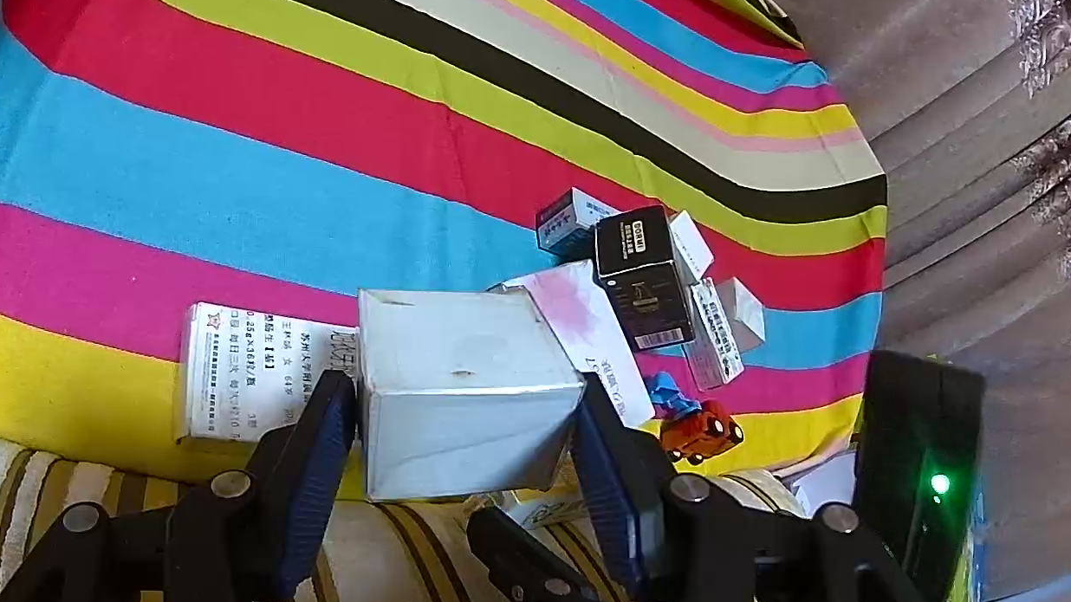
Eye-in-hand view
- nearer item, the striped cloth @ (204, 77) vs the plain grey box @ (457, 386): the plain grey box
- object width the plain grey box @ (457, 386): 4.5 centimetres
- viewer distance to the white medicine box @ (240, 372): 14.3 centimetres
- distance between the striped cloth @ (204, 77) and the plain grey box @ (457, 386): 20.1 centimetres
